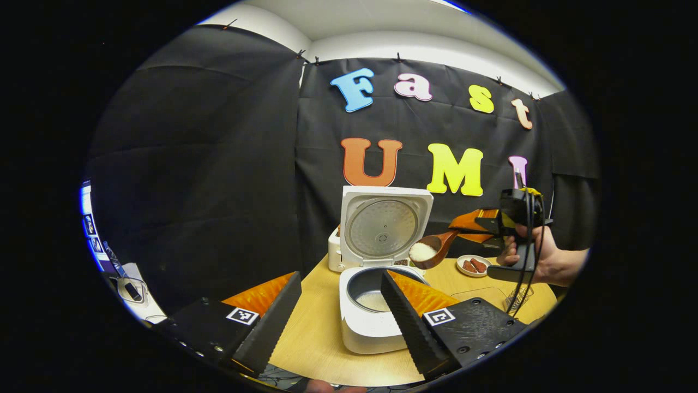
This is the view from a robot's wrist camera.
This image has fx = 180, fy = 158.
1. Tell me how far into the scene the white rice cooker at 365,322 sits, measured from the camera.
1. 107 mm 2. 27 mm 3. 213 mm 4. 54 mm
3
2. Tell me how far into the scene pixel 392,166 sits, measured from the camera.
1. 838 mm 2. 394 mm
1
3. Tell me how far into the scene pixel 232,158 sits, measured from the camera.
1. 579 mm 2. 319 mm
1
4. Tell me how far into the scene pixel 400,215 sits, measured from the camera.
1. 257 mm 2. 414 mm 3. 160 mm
2
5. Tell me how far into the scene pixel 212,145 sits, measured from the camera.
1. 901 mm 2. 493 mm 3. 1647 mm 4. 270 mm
2
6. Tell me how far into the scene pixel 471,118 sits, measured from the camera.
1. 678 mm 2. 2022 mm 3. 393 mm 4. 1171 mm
1
